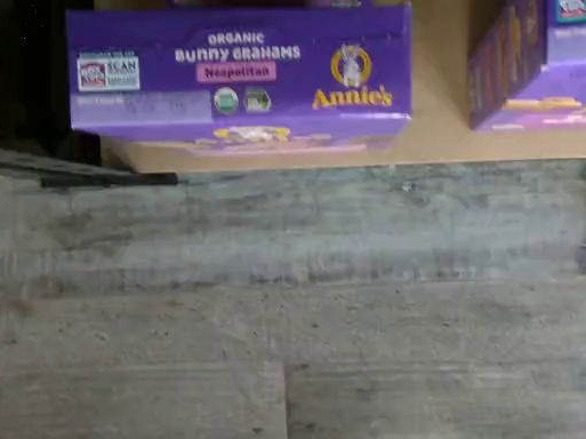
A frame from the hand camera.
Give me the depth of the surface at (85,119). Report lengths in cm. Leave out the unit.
27.9
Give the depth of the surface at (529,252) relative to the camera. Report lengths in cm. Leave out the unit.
52.2
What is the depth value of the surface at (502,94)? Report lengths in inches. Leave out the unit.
13.8
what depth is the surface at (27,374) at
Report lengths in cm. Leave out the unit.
56.7
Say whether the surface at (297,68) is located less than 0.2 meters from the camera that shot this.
No.
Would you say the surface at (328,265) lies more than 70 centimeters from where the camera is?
No.
